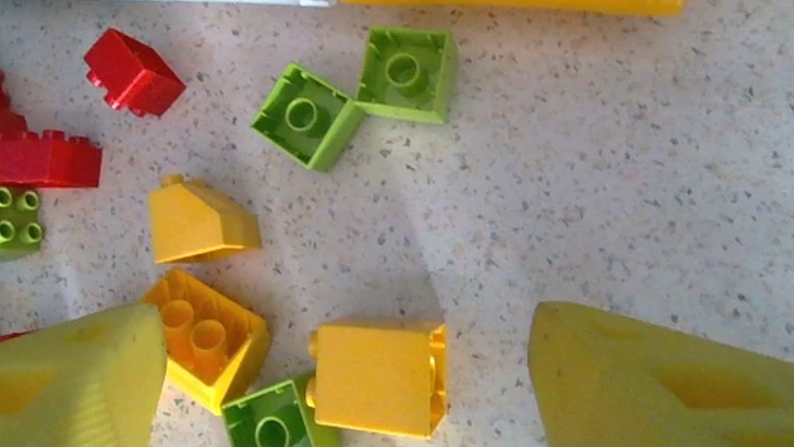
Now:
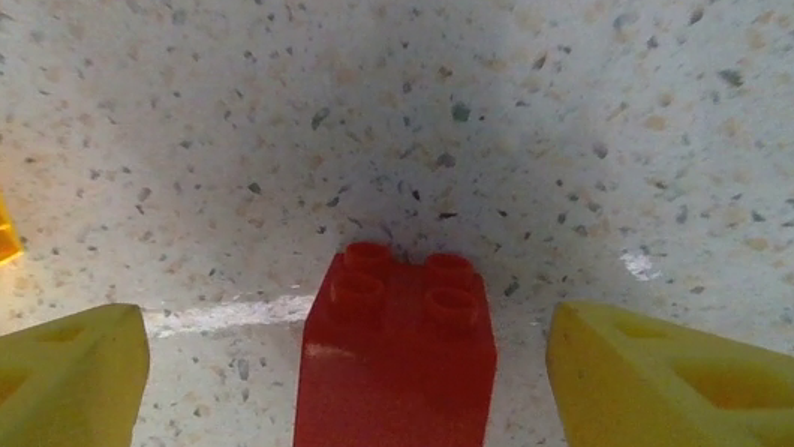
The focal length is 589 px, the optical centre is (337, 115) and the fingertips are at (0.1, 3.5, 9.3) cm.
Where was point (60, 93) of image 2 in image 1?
[514, 323]
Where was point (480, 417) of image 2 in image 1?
out of view
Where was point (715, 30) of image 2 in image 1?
out of view
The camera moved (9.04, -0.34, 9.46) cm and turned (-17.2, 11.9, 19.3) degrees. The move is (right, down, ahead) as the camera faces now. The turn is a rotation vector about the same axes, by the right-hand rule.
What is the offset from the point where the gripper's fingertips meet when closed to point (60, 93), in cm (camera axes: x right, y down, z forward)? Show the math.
Same point in image 1: (514, 323)
Lens distortion: small
Corrected for the turn = (514, 323) rotated by (17.2, -11.9, -19.3) degrees = (408, 92)
Parallax in x = 408 − 60 = 348 px
Pixels from centre = 408 − 337 = 71 px
Depth = (focal length × move right − pixels from centre × move ahead) / parallax = (589 × 9.04 − 71 × 9.46) / 348 = (5324.56 − 671.66) / 348 = 4652.9 / 348 = 13.4 cm
Right of the camera = (x − centre x) × depth / focal length = (60 − 337) × 13.4 / 589 = -6.3 cm
Down from the camera = (y − centre y) × depth / focal length = (93 − 115) × 13.4 / 589 = -0.5 cm
Offset = (right, down, depth) − fingertips = (-6.3, -0.5, 13.4) − (0.1, 3.5, 9.3) = (-6.4, -4.0, 4.1) cm
If I closed now, would that point be between the fingertips? no
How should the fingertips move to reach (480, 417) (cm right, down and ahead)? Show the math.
Same point in image 1: out of view, so can't triangulate
Estimated depth ≈ 9.6 cm
Right of the camera = (x − centre x) × depth / focal length = (480 − 337) × 9.6 / 589 = 2.3 cm
Down from the camera = (y − centre y) × depth / focal length = (417 − 115) × 9.6 / 589 = 4.9 cm
Offset = (right, down, depth) − fingertips = (2.3, 4.9, 9.6) − (0.1, 3.5, 9.3) = (2.2, 1.4, 0.3) cm
If I closed now, would that point be between the fingertips? maybe
